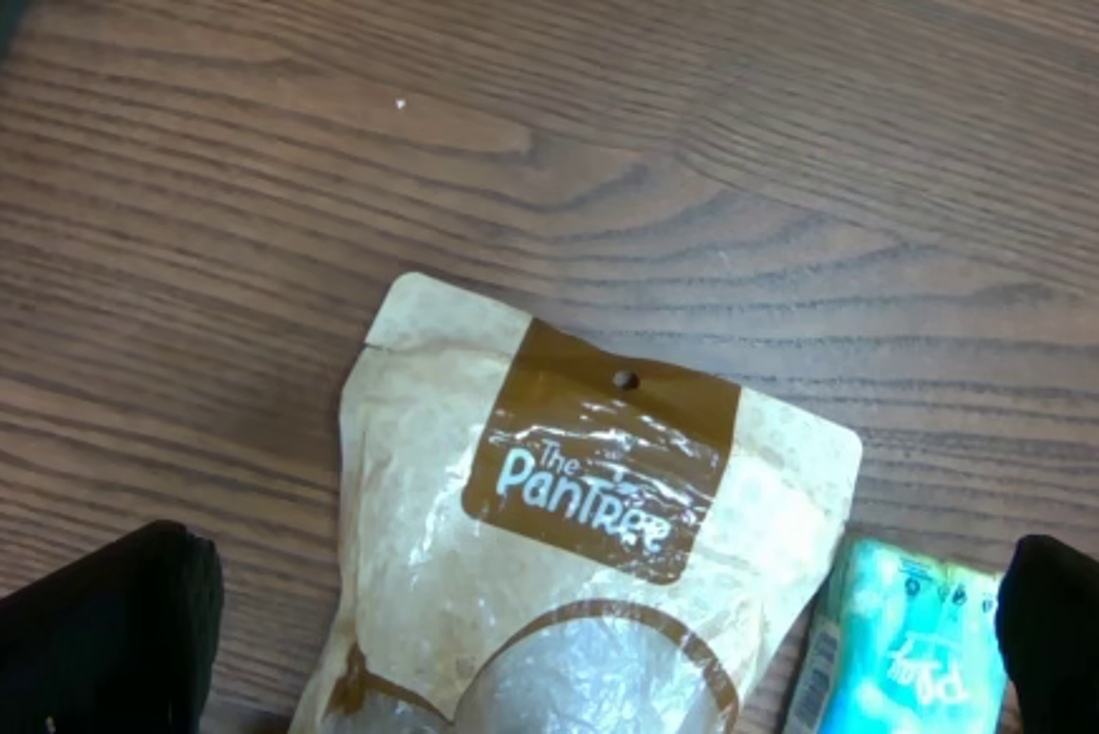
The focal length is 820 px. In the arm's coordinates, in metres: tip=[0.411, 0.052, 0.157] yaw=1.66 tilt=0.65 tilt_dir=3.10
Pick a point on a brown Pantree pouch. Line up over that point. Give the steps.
Brown Pantree pouch: at (596, 503)
Spot straight below the gripper: (548, 491)
Gap right in the image ≈ 0.013 m
Gap up in the image ≈ -0.003 m
Image right, in the arm's axes = (cos(yaw), sin(yaw)) = (cos(1.66), sin(1.66)) = (-0.089, 0.996)
Image up, in the arm's axes = (-sin(yaw), cos(yaw)) = (-0.996, -0.089)
Move = gap right × image right + gap up × image up = 0.013 × (-0.089, 0.996) + (-0.003) × (-0.996, -0.089) = (0.002, 0.013) m
New position = tip + move = (0.411, 0.052) + (0.002, 0.013) = (0.413, 0.065) m
Distance to move = √(0.002² + 0.013²) = 0.013 m
Lined up already (within 0.02 m)? 0.013 < 0.02, so yes
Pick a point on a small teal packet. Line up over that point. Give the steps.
Small teal packet: at (906, 674)
Spot straight below the gripper: (548, 491)
Gap right in the image ≈ 0.102 m
Gap up in the image ≈ -0.050 m
Image right, in the arm's axes = (cos(yaw), sin(yaw)) = (cos(1.66), sin(1.66)) = (-0.089, 0.996)
Image up, in the arm's axes = (-sin(yaw), cos(yaw)) = (-0.996, -0.089)
Move = gap right × image right + gap up × image up = 0.102 × (-0.089, 0.996) + (-0.050) × (-0.996, -0.089) = (0.041, 0.106) m
New position = tip + move = (0.411, 0.052) + (0.041, 0.106) = (0.452, 0.158) m
Distance to move = √(0.041² + 0.106²) = 0.114 m
Lined up already (within 0.02 m)? 0.114 ≥ 0.02, so no
